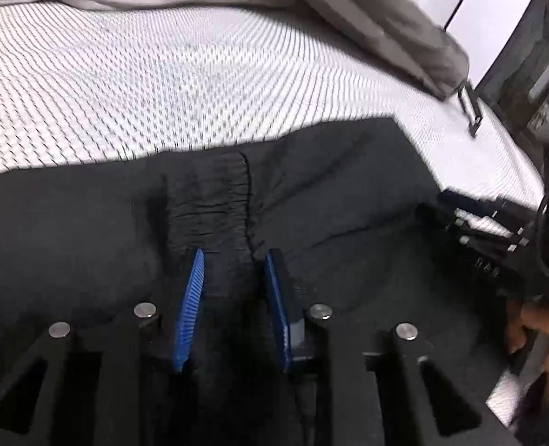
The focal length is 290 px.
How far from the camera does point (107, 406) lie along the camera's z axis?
4.3cm

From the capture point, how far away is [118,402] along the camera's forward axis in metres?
0.045

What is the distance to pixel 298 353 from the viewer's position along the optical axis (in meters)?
0.072

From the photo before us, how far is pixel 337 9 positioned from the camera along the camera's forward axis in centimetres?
42.6

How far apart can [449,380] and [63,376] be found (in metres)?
0.096

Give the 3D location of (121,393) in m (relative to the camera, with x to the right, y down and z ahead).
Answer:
(-0.031, 0.038, 0.048)

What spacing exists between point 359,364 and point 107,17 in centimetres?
49.1

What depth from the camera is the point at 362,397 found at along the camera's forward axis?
0.054 metres

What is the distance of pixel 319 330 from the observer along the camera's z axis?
0.079 meters

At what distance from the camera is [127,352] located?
0.060 metres

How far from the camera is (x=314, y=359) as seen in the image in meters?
0.071

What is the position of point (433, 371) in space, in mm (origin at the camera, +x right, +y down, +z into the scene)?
(44, 41, 61)

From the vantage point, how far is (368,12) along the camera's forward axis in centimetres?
40.2

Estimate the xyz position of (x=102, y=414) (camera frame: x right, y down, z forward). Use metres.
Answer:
(-0.032, 0.041, 0.041)
